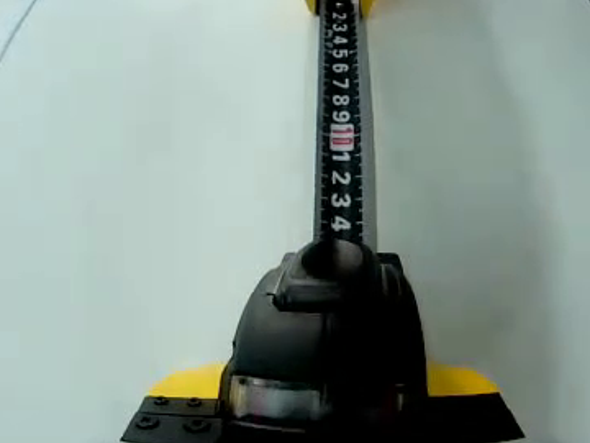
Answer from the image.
Find which of the tape measure case seen at column 326, row 373 and the spot at pixel column 572, row 207 lies farther from the camera.
The spot at pixel column 572, row 207
Find which of the spot at pixel column 164, row 394 and the spot at pixel column 454, row 17 lies farther from the camera.
The spot at pixel column 454, row 17
Find which of the spot at pixel column 426, row 168 and the spot at pixel column 207, row 89 lies farther from the camera.
The spot at pixel column 207, row 89
